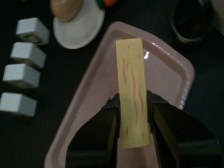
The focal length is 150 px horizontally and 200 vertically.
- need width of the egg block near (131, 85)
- It's about 2.2 cm across.
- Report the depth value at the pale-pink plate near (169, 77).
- Its depth is about 23.3 cm.
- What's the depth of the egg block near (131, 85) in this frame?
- Roughly 12.9 cm from the viewpoint.
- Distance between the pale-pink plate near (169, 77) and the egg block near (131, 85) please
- Straight line: 12.1 cm.
